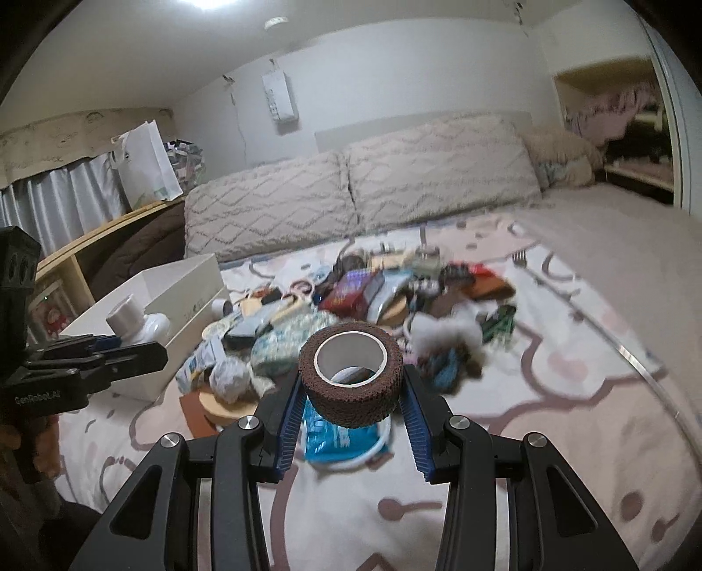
> Suppose the photo fades out column by column, beginning on the right. Is the white box at (181, 290) gone before the middle of the picture?
no
> Would the white box at (181, 290) sit on the right once the photo is rotated through 180 degrees?
yes
